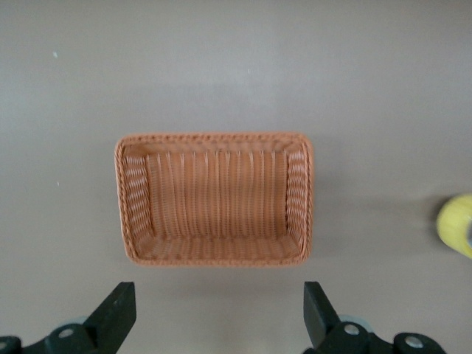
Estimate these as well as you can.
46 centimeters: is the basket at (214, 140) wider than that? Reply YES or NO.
NO.
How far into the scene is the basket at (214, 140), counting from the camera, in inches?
19.1 inches.
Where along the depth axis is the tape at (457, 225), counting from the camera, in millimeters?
503 millimeters.
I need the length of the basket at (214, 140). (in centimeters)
33.7 centimeters.
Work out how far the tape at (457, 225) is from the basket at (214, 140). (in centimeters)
45.4 centimeters.
